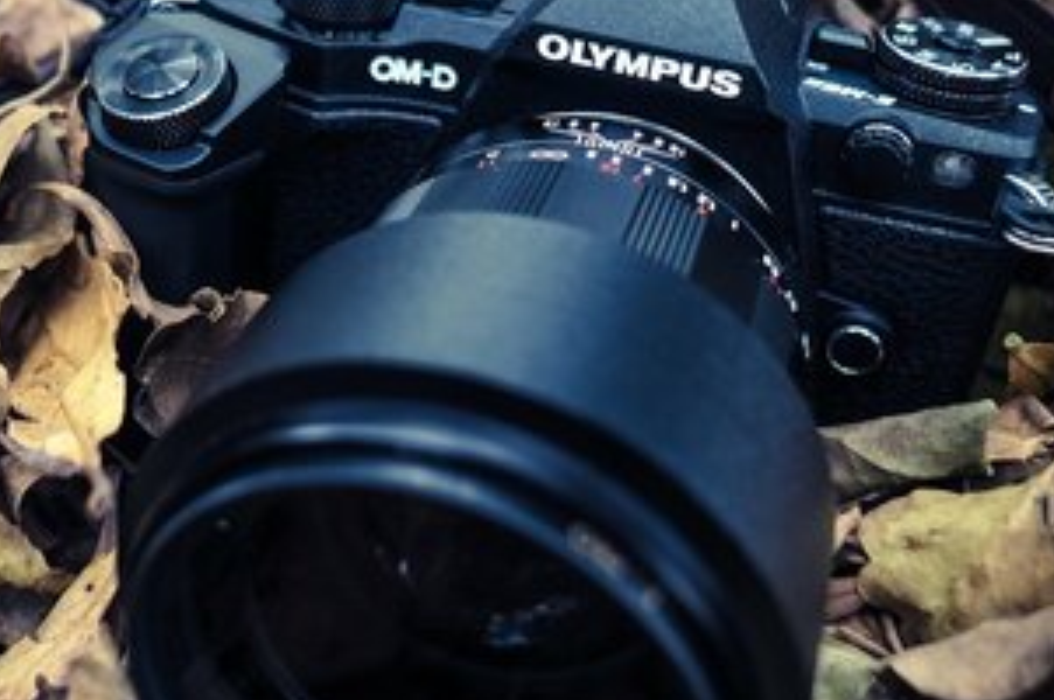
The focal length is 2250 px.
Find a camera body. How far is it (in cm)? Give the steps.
Location: (600, 85)
Endpoints: (96, 57), (1041, 176)
Apparent size = √((1041 - 96)² + (176 - 57)²) = 952 px
Actual size ≈ 12.0 cm
Depth = focal length × actual size / apparent size = 2250 × 12.0 / 952 = 28.4 cm
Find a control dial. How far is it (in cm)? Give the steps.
Location: (950, 64)
Endpoints: (877, 47), (1024, 82)
Apparent size = √((1024 - 877)² + (82 - 47)²) = 151 px
Actual size ≈ 1.8 cm
Depth = focal length × actual size / apparent size = 2250 × 1.8 / 151 = 26.8 cm
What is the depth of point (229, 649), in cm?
25.3
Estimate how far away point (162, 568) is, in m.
0.235
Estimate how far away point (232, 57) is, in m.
0.292
